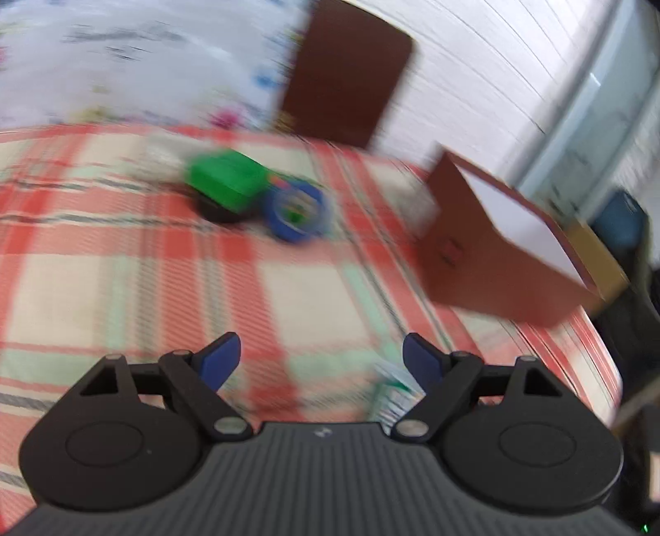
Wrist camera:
(1) the spot at column 384, row 94 or the spot at column 78, row 234 nearer to camera
Solution: the spot at column 78, row 234
(2) If I'm looking through this camera, how far away is the spot at column 543, row 95? A rough figure will do.
Solution: I'd say 578 millimetres.
(3) Compute the depth of the spot at column 295, row 250 in camera coordinates. A rough figure will do.
Solution: It's about 282 millimetres away.
(4) Camera distance of the spot at column 328, row 224? A rough figure will do.
Solution: 331 millimetres.
